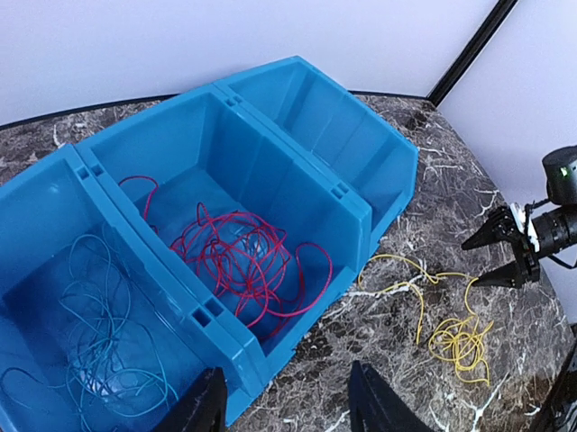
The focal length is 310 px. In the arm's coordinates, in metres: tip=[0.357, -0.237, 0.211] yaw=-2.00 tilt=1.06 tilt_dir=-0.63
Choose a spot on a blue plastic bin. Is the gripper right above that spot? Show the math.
Blue plastic bin: at (165, 335)
Where the gripper would land: (227, 392)
Error right in the picture ~ -0.052 m
Error up in the picture ~ 0.050 m
Picture right, in the arm's axes = (cos(yaw), sin(yaw)) = (cos(-2.00), sin(-2.00)) = (-0.416, -0.909)
Picture up, in the arm's axes = (-sin(yaw), cos(yaw)) = (0.909, -0.416)
Move = error right * picture right + error up * picture up = -0.052 * (-0.416, -0.909) + 0.050 * (0.909, -0.416) = (0.067, 0.026) m
Goal = tip + move = (0.357, -0.237) + (0.067, 0.026) = (0.424, -0.211) m
Length of the move = sqrt(0.067**2 + 0.026**2) = 0.072 m
Lined up (within 0.02 m)? 0.072 >= 0.02, so no
